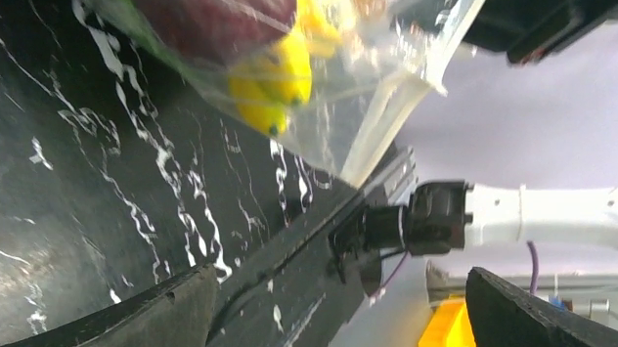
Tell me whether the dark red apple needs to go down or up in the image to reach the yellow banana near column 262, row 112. down
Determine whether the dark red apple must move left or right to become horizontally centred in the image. right
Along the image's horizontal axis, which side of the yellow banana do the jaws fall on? right
